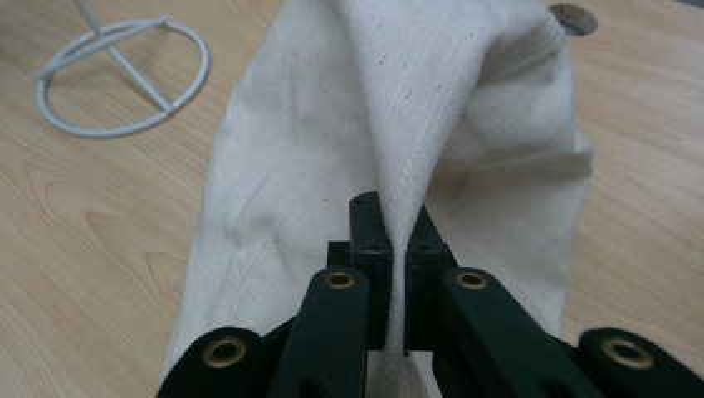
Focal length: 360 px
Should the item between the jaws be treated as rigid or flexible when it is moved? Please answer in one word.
Flexible

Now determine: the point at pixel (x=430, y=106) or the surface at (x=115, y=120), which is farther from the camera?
The surface at (x=115, y=120).

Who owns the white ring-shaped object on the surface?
The photograph does not show who owns it, so this cannot be determined.

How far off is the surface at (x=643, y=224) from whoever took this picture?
Around 23.3 centimetres.

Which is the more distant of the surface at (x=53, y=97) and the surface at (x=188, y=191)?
The surface at (x=53, y=97).

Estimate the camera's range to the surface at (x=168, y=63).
Around 30.8 centimetres.

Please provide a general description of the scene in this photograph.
A black two-jawed gripper is pinching a piece of off-white fabric above a surface with a light wood grain. A white ring-shaped object with crossing bars lies on the surface at the upper left. Part of a round feature is also visible near the top right, beside the fabric.

